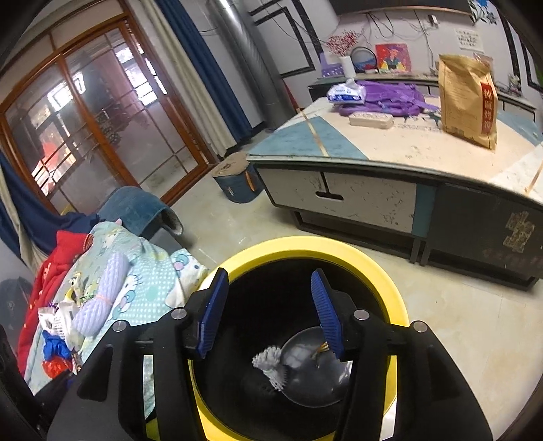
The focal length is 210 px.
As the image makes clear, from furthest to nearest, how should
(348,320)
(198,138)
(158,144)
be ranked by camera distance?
1. (198,138)
2. (158,144)
3. (348,320)

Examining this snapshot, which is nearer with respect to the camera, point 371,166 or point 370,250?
point 371,166

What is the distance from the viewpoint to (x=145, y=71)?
1396 mm

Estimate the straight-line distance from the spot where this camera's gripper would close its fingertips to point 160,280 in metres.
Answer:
0.176

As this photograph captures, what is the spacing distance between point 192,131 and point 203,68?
69.6 cm

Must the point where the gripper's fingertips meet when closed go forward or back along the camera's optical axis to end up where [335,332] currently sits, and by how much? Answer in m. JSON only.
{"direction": "back", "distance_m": 0.058}

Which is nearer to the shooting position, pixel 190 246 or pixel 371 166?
pixel 371 166

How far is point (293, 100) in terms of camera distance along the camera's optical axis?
2134 mm

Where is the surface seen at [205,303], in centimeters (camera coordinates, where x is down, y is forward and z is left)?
(3.6, 8.4, 2.8)

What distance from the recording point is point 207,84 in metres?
1.627

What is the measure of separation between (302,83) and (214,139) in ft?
3.789

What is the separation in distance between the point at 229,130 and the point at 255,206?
3.666ft

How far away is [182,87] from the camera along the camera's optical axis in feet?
5.214

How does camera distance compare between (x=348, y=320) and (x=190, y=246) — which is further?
(x=190, y=246)

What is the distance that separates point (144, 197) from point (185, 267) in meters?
0.927

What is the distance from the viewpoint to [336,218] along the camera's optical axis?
29.32 inches

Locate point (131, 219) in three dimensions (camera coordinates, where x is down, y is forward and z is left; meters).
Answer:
(-0.016, 0.861, 0.679)

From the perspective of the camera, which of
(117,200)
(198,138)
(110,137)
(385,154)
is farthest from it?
(198,138)

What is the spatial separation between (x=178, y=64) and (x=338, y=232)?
6.436 ft

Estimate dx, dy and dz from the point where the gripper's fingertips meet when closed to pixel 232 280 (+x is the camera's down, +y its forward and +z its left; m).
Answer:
(0.045, 0.153, 0.054)

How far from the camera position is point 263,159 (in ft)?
2.373

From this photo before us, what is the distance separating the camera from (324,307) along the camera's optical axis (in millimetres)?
89

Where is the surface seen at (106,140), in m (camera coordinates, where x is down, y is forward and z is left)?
(-0.740, 1.332, 1.465)

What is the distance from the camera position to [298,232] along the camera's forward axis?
1006mm

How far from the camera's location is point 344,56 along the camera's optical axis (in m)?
1.290

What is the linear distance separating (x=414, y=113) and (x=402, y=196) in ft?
1.234

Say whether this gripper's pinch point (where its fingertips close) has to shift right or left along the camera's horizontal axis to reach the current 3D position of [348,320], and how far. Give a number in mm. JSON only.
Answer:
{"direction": "right", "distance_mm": 30}
